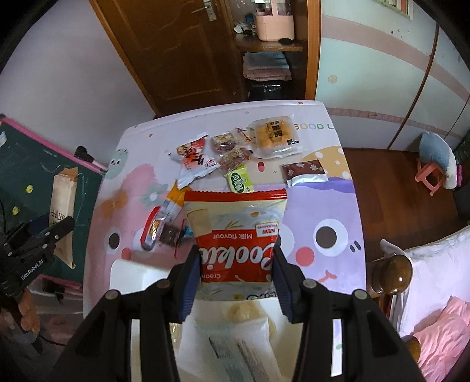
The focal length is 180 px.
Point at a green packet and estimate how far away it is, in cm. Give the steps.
Location: (238, 181)
Endpoints: (228, 185), (249, 177)
Span in the image = sqrt((249 - 228)**2 + (185 - 177)**2) = 22 px
Real span ~ 4.1 cm
Depth = focal length * real span / span in the image = 180 * 4.1 / 22 = 33.5 cm
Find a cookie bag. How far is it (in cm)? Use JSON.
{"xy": [276, 135], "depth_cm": 32.5}
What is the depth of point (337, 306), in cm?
6.3
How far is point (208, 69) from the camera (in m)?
1.097
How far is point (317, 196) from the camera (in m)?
0.311
